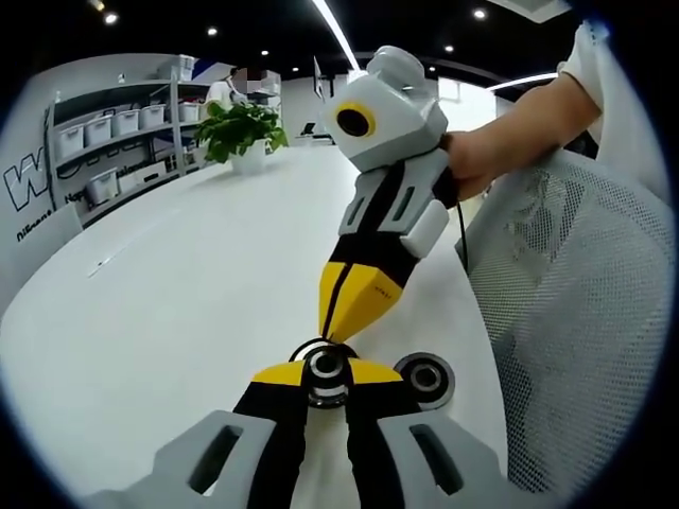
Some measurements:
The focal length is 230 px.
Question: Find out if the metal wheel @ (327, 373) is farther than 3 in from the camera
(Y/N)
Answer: Y

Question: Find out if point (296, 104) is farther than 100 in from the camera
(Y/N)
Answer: Y

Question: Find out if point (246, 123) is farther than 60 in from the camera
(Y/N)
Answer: N

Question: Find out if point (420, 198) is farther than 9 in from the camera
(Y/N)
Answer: N

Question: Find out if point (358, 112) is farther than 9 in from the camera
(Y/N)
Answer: N

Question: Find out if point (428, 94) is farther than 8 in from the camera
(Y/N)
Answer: N

